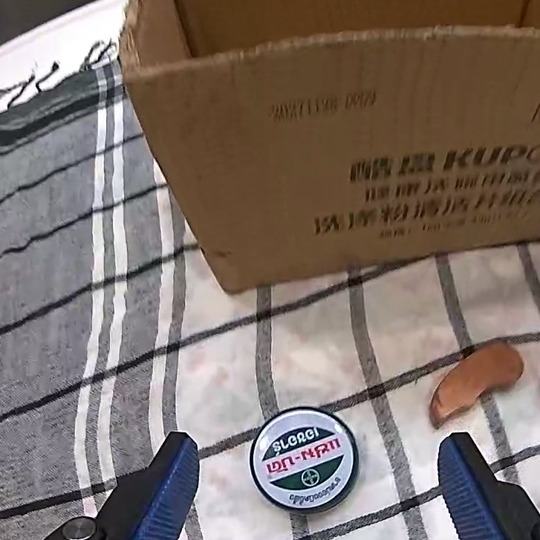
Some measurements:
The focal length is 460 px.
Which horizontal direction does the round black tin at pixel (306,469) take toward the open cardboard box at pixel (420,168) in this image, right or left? right
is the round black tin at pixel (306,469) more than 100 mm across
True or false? false
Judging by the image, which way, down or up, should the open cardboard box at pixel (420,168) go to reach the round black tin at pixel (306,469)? down
